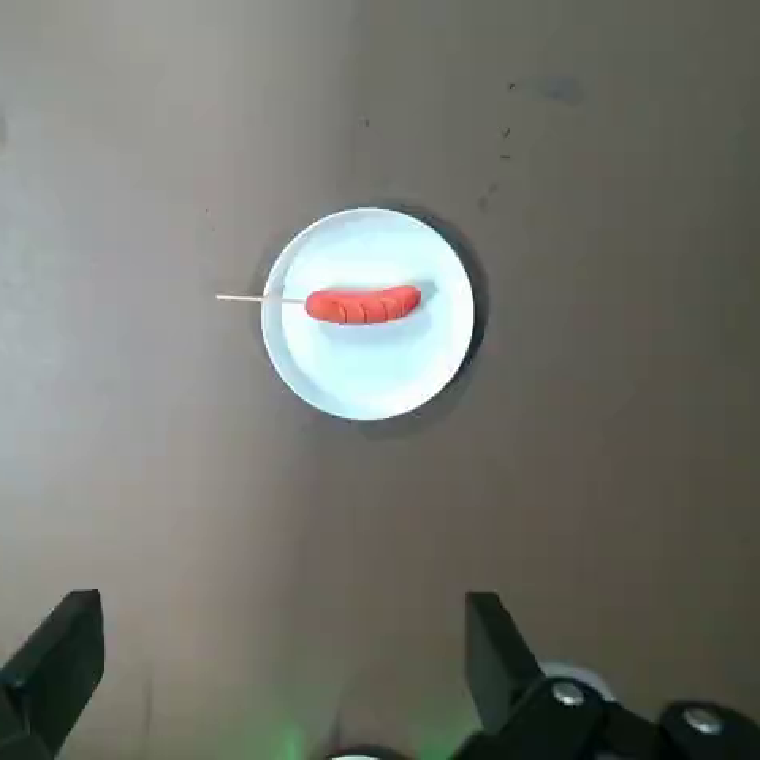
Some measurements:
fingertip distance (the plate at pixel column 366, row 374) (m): 0.411
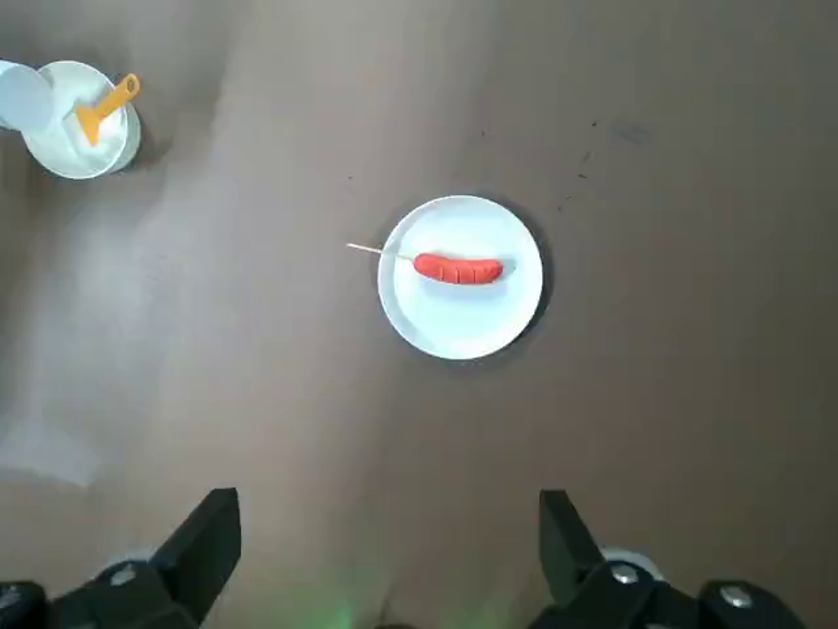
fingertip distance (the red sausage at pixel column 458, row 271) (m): 0.416
